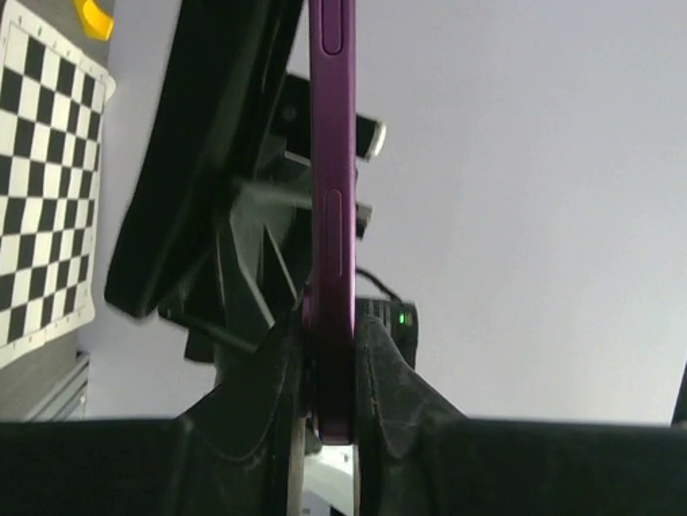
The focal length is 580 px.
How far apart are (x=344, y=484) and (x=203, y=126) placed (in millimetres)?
343

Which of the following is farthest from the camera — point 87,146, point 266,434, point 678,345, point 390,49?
point 678,345

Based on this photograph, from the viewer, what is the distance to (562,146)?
2.785 ft

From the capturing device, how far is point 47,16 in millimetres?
553

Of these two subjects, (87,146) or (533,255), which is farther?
(533,255)

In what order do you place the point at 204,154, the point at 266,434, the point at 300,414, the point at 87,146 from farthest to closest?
1. the point at 87,146
2. the point at 204,154
3. the point at 300,414
4. the point at 266,434

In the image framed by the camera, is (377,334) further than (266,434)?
Yes

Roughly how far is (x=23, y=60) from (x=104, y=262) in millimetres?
362

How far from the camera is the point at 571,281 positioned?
890 millimetres

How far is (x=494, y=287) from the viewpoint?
881 millimetres

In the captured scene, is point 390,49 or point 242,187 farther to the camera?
point 390,49

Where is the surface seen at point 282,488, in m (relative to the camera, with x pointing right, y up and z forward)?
(-0.008, -0.030, 0.076)

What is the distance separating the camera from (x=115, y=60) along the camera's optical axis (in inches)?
30.51

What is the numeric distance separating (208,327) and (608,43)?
0.802m

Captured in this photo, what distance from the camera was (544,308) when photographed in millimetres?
894

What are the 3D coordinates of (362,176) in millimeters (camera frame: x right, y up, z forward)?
(26, 117, 833)

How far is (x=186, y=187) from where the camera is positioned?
0.174 metres

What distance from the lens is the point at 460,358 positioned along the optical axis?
89.9 centimetres

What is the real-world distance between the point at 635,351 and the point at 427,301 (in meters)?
0.346

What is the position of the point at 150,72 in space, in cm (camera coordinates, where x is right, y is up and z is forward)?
(-26.4, 25.3, 78.3)

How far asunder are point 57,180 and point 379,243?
43.5cm

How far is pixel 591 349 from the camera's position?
91.4 centimetres

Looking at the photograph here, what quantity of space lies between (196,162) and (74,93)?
56.6cm
